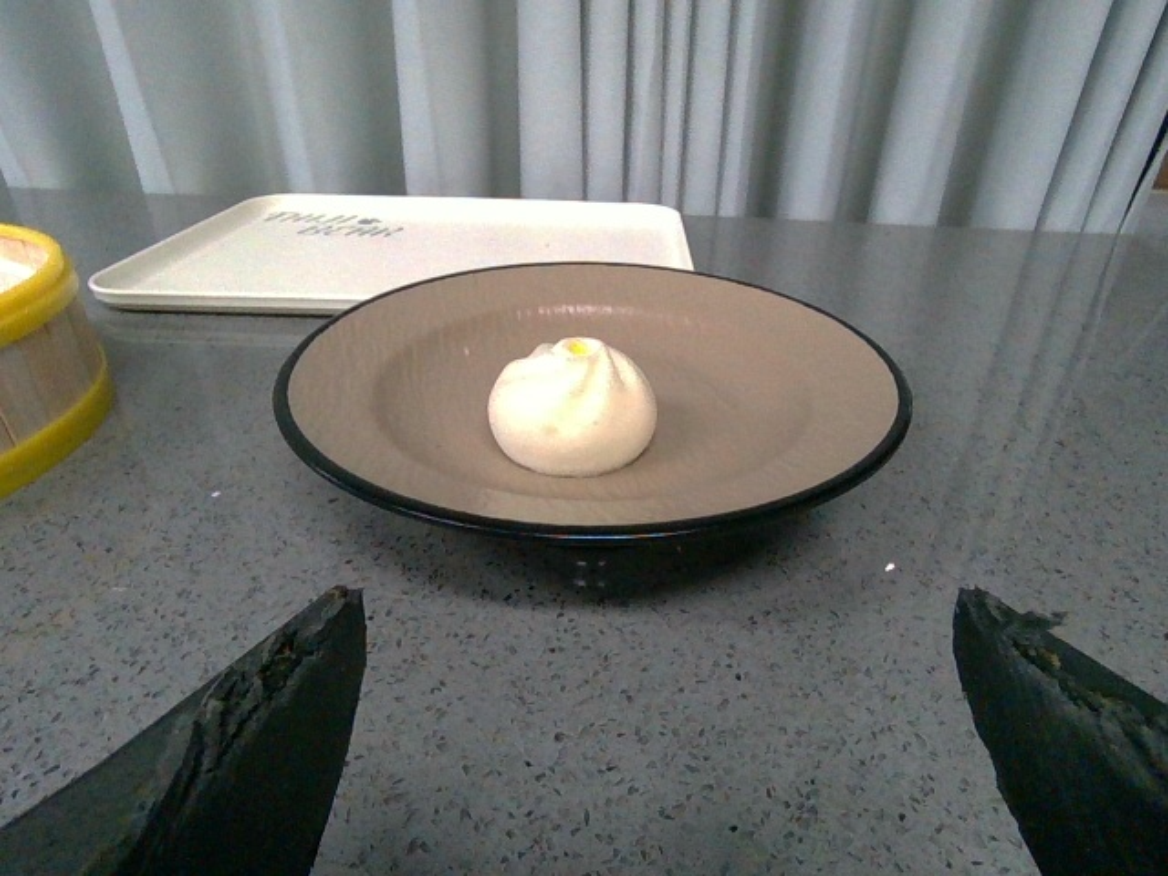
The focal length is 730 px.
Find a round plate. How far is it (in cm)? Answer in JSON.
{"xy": [785, 406], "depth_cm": 27.5}
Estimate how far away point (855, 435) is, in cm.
23.1
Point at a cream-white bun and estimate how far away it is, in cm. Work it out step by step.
Pixel: (573, 406)
Opposite edges: (488, 406), (656, 406)
Span in the image = 656 - 488 = 168 px
Actual span ≈ 5.7 cm
Depth = focal length × actual span / span in the image = 730 × 5.7 / 168 = 24.8 cm
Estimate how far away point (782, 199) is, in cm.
68.1
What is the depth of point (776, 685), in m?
0.200
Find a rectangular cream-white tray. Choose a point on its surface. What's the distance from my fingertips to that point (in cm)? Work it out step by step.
Where the fingertips would meet: pixel (641, 610), depth ≈ 10.0 cm
Rectangular cream-white tray: pixel (278, 254), depth ≈ 54.5 cm
Ahead = object depth - fingertip depth = 54.5 - 10.0 = 44.5 cm
Right of the fingertips ≈ -23.9 cm
Down from the fingertips ≈ -16.8 cm
Total distance = √(ahead² + right² + down²) = √(44.5² + (-23.9)² + (-16.8)²) = 53.2 cm
